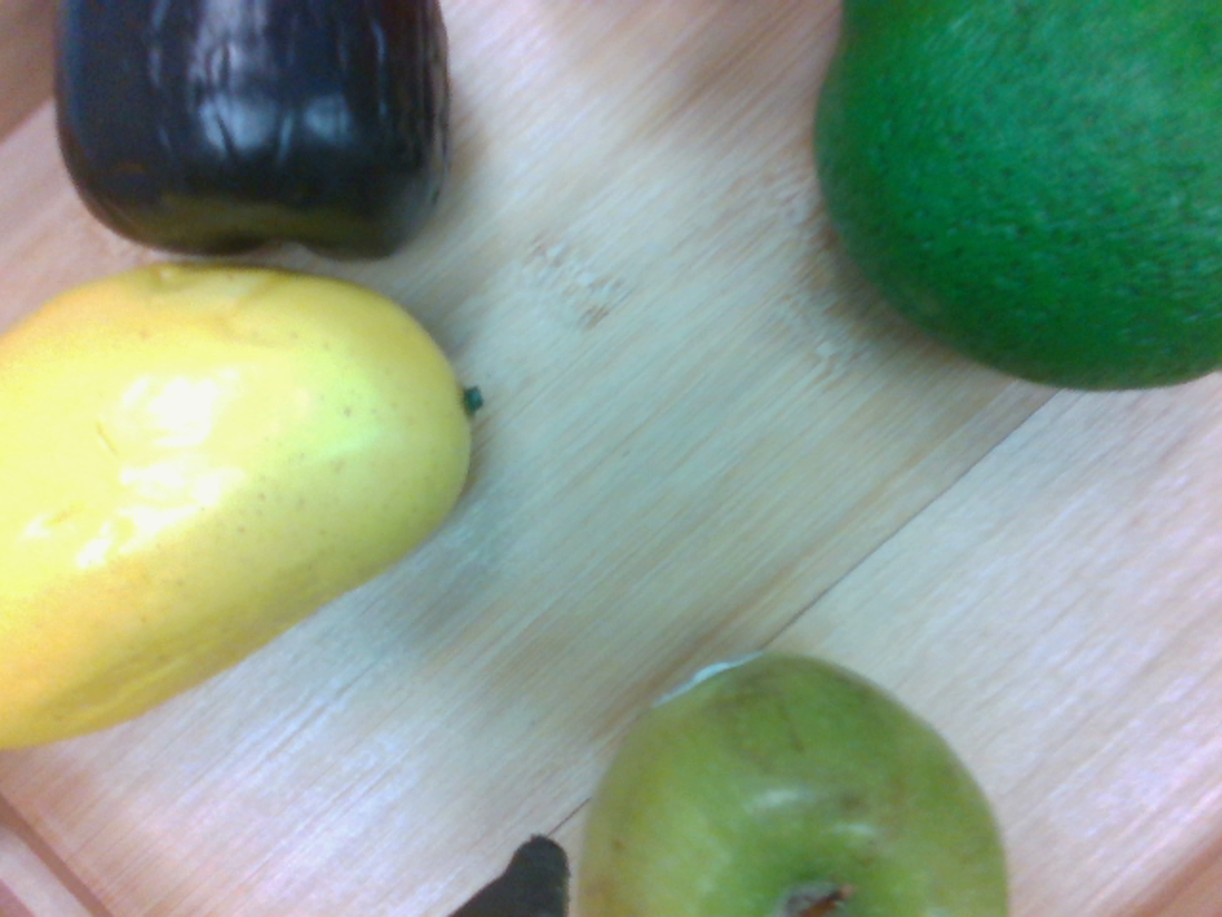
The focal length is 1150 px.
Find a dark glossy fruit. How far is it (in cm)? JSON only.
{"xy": [249, 115], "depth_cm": 16.6}
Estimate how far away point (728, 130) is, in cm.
23.0
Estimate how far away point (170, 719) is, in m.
0.22
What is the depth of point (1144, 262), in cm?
16.7
